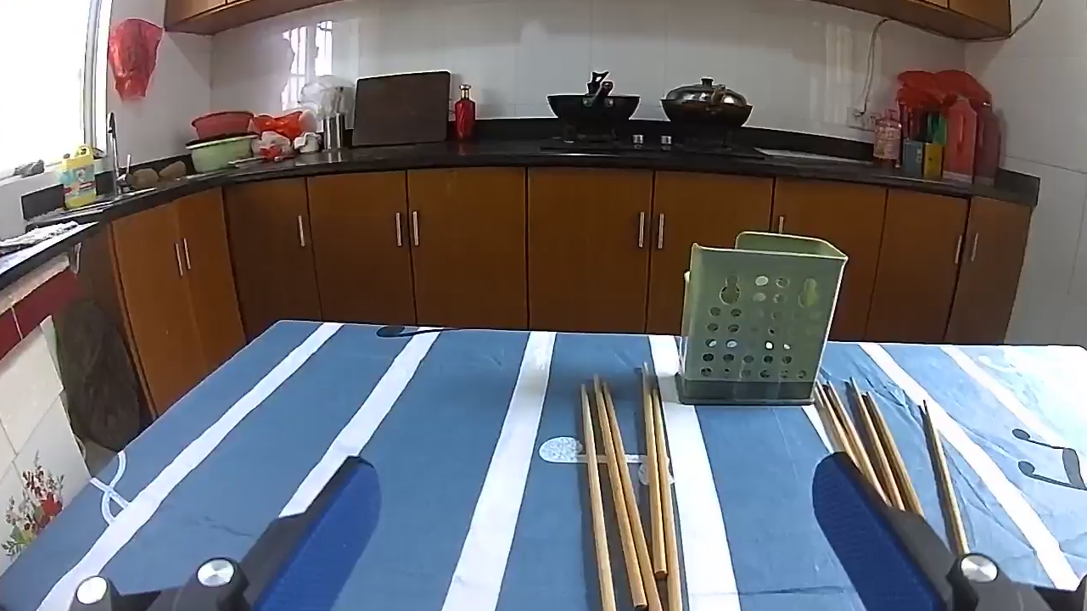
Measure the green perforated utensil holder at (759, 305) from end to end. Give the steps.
True size ~ 15.8 cm
Edge pixels: (754, 403), (770, 233)
Size in the image = sqrt((770 - 754)**2 + (403 - 233)**2) = 171 px
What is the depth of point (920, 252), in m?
1.597
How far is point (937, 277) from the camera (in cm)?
162.8
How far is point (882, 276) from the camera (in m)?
1.634
